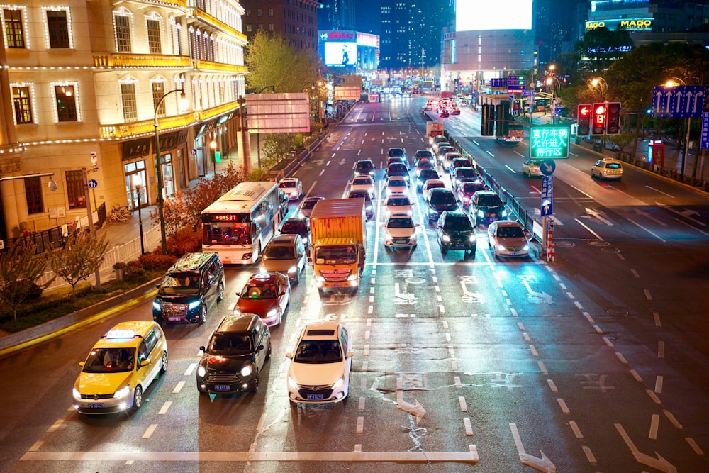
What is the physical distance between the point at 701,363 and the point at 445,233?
1639cm

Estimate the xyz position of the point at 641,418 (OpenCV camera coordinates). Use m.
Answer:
(7.44, 4.73, 17.47)

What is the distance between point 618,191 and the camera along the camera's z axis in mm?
52688

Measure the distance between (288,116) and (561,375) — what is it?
39.5 m

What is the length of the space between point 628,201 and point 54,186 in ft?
125

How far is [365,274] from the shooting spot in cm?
3253

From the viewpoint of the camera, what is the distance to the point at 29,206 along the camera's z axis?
41.3m

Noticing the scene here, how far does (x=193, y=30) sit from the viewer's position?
59.3 m

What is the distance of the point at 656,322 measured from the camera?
81.6ft

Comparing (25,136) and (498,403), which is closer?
(498,403)

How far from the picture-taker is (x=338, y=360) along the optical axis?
62.6 feet

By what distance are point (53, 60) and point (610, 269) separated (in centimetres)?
3440

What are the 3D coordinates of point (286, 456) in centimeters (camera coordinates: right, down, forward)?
(-164, 526, 1611)

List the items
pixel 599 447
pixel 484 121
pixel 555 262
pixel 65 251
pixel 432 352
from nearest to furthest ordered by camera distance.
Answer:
pixel 599 447, pixel 432 352, pixel 65 251, pixel 555 262, pixel 484 121

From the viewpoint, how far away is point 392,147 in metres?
77.6

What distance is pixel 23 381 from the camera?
69.4ft

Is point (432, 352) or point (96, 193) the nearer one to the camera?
point (432, 352)

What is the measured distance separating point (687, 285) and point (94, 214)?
33750 mm

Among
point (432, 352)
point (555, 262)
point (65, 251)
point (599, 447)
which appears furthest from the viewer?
point (555, 262)

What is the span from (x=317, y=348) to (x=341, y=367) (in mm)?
998

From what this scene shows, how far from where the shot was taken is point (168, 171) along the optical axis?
173 ft

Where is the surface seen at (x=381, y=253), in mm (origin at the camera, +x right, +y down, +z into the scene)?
(1449, 928, 36688)
